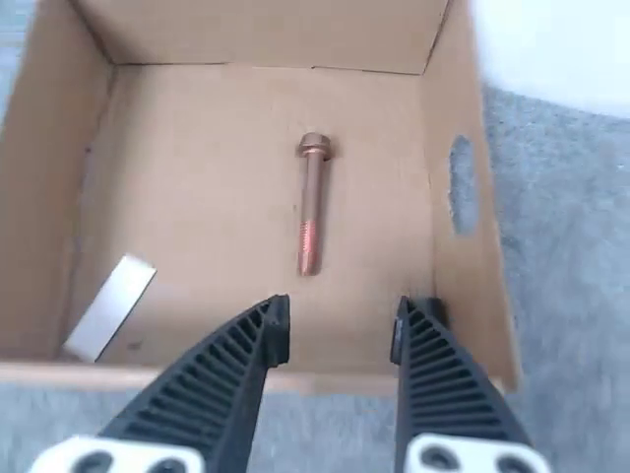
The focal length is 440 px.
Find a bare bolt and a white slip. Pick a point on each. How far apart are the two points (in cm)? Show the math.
Bare bolt: pixel (312, 203), depth ≈ 21.9 cm
White slip: pixel (111, 306), depth ≈ 21.0 cm
Offset in the image plane ≈ 10.6 cm
Depth offset = 21.9 − 21.0 = 0.9 cm
Straight-line distance = √(offset in the image plane² + depth offset²) = √(10.6² + 0.9²) = 10.6 cm
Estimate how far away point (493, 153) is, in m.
0.25
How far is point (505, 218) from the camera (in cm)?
23.6
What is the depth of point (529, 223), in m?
0.23
